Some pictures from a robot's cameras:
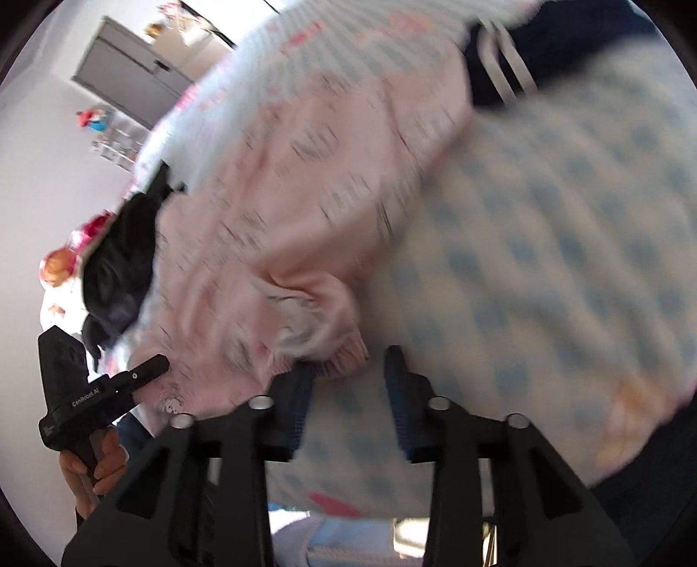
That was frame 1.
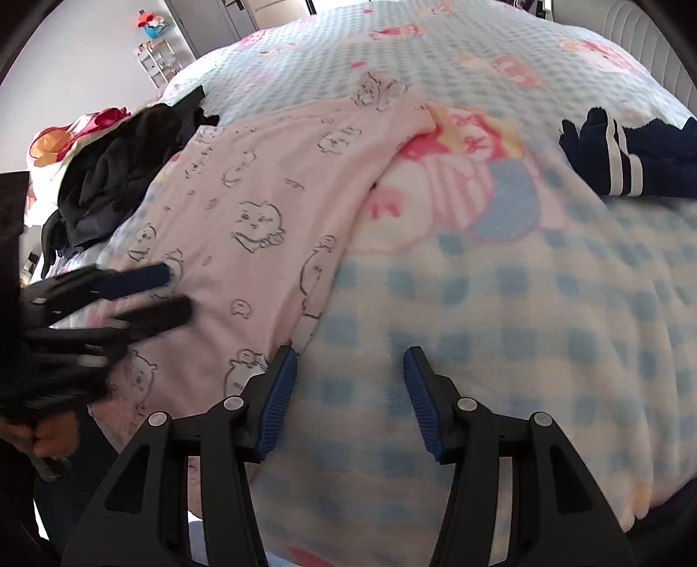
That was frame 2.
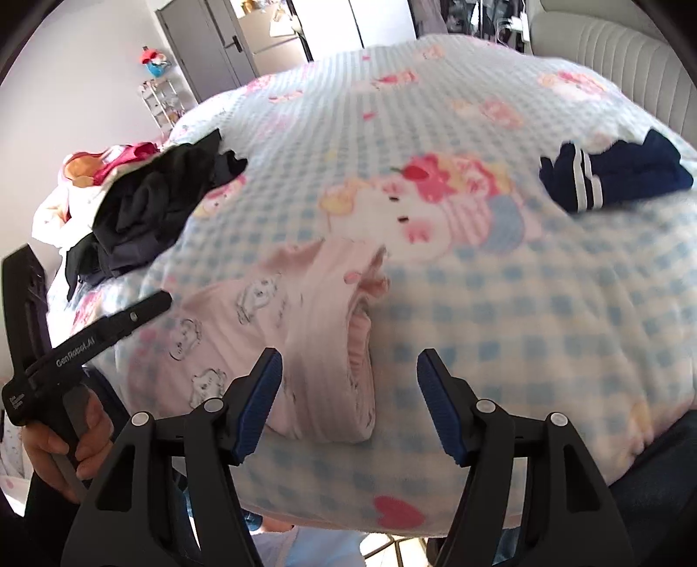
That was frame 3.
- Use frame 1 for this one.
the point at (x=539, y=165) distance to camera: 4.1 in
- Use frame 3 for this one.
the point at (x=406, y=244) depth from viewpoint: 8.7 in
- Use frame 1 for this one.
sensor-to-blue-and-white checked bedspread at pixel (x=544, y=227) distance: 3.8 in
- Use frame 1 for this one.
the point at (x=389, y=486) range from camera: 4.6 in
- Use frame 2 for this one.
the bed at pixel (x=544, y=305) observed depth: 3.7 in
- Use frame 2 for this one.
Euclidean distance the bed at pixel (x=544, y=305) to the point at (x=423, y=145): 5.8 in
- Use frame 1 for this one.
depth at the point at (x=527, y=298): 3.8 in
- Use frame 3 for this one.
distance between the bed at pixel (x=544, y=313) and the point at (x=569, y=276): 1.6 in
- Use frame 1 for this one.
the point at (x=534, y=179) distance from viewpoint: 4.1 in
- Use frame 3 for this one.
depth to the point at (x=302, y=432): 5.3 in
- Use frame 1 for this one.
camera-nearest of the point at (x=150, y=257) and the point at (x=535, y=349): the point at (x=535, y=349)
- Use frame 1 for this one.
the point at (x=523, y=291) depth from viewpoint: 3.8 in
